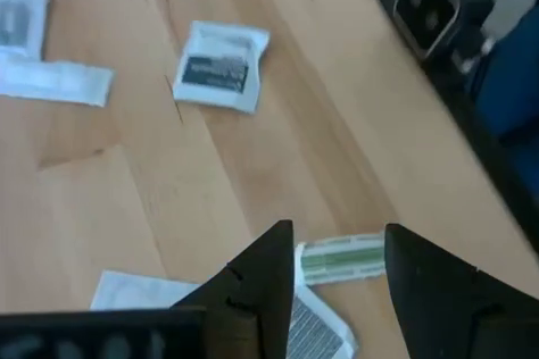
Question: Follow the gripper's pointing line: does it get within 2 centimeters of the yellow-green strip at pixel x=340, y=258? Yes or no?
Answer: no

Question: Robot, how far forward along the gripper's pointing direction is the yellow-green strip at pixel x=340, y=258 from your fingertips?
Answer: 2.7 inches

